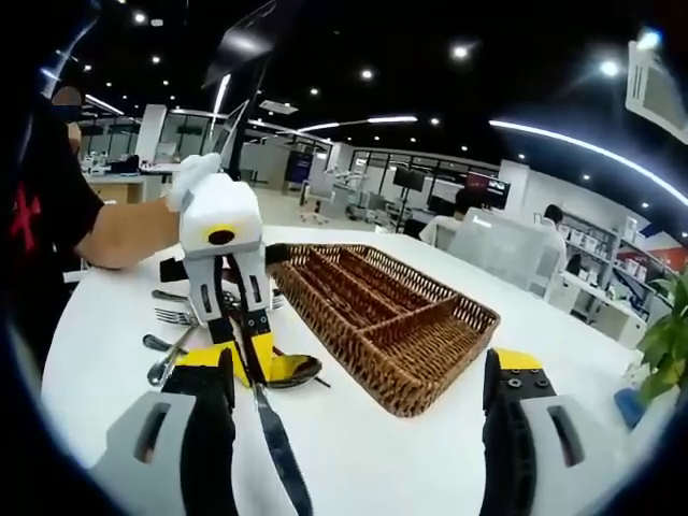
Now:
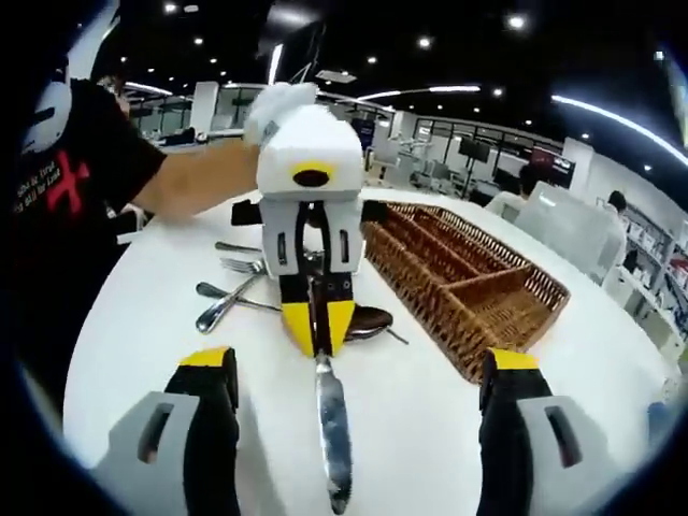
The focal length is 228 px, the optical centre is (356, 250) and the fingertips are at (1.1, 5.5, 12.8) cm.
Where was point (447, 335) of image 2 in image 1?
[367, 375]
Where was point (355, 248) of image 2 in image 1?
[264, 290]
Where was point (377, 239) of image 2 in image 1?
[299, 286]
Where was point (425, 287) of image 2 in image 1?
[342, 332]
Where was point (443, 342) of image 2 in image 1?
[365, 381]
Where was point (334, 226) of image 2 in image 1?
[245, 272]
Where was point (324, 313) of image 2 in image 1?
[250, 347]
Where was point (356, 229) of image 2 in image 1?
[263, 273]
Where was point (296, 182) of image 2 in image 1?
[209, 241]
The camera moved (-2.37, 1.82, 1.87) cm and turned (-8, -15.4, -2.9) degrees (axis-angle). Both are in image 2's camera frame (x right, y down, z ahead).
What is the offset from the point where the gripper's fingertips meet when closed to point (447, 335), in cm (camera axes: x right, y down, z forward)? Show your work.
Match in image 1: (367, 375)
Lens distortion: too large to triangulate
Depth ≈ 18.8 cm
Right of the camera ≈ 8.5 cm
Down from the camera ≈ 7.9 cm
Offset = (right, down, depth) − fingertips = (8.5, 7.9, 18.8) − (1.1, 5.5, 12.8) = (7.4, 2.4, 6.0) cm
Between the fingers? no
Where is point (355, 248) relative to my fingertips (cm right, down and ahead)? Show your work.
Match in image 1: (264, 290)
Lens distortion: too large to triangulate
Depth ≈ 17.9 cm
Right of the camera = (x − centre x) × depth / focal length = (355 − 356) × 17.9 / 228 = -0.1 cm
Down from the camera = (y − centre y) × depth / focal length = (248 − 250) × 17.9 / 228 = -0.2 cm
Offset = (right, down, depth) − fingertips = (-0.1, -0.2, 17.9) − (1.1, 5.5, 12.8) = (-1.2, -5.7, 5.1) cm
Between the fingers? no
